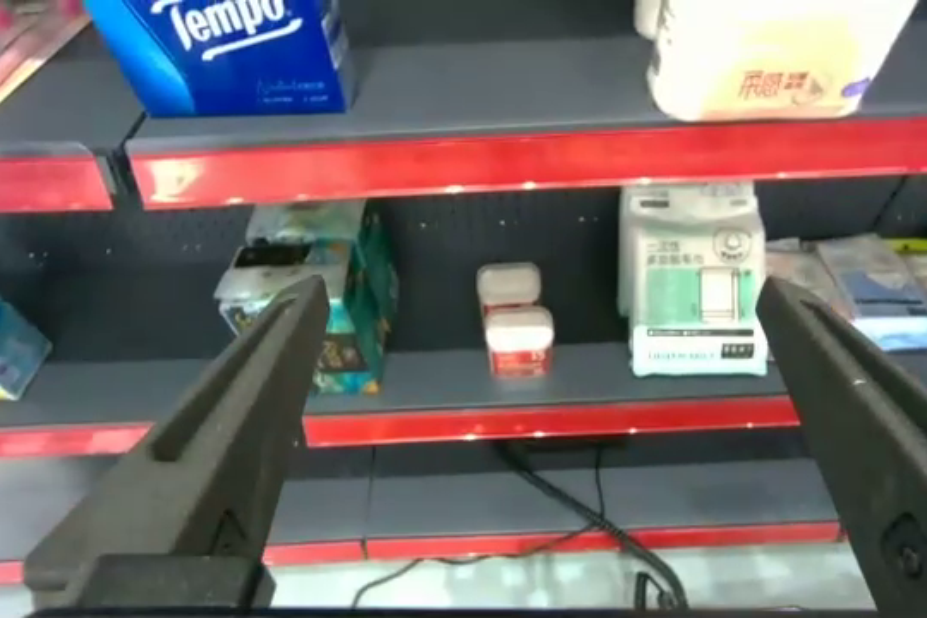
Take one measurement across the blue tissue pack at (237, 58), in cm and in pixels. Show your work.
Actual size ≈ 15.9 cm
Edge pixels: (117, 58), (349, 58)
Size in pixels = 349 - 117 = 232 px
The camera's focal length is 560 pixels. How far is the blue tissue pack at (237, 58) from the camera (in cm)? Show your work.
Depth = focal length × actual size / size in pixels = 560 × 15.9 / 232 = 38.4 cm
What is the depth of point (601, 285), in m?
0.824
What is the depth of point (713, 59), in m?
0.375
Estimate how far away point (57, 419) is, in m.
0.676
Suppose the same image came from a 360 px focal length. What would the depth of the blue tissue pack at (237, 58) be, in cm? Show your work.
Depth = focal length × actual size / size in pixels = 360 × 15.9 / 232 = 24.7 cm
